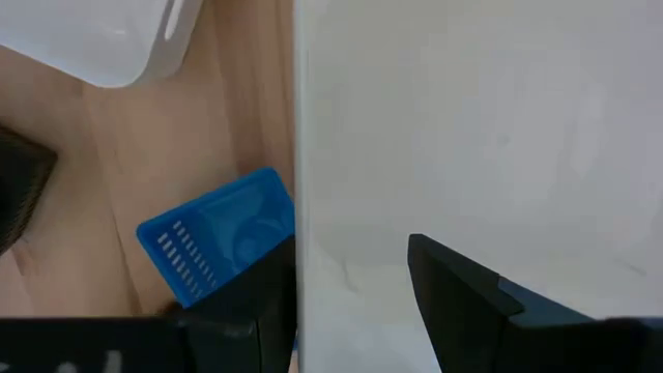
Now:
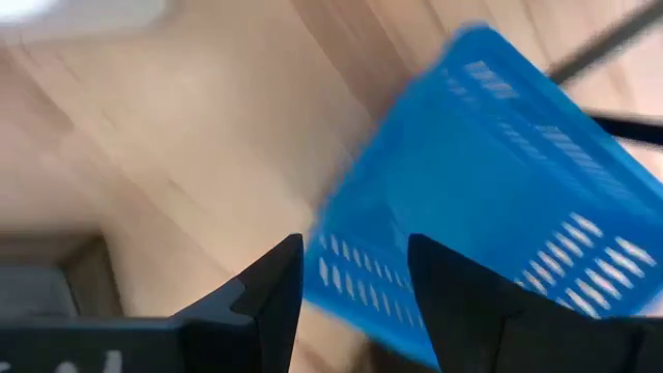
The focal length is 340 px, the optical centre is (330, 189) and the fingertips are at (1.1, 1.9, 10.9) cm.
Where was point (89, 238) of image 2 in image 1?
[50, 152]
